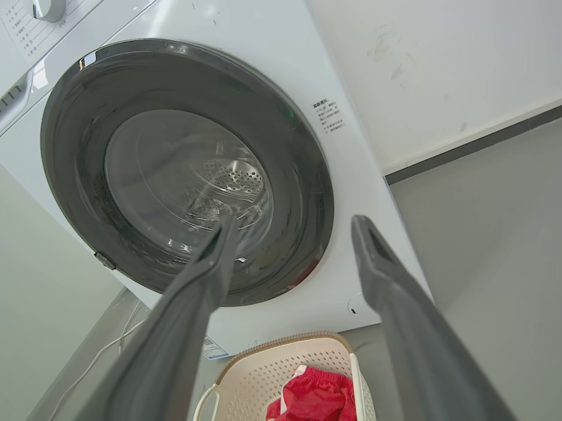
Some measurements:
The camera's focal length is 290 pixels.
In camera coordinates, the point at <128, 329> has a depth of 123.9 centimetres.
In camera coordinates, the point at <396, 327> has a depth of 7.3 centimetres.
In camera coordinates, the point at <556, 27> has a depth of 74.8 centimetres.
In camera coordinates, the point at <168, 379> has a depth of 6.2 centimetres.
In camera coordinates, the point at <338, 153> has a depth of 42.6 centimetres.
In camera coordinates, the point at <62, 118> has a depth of 42.2 centimetres.
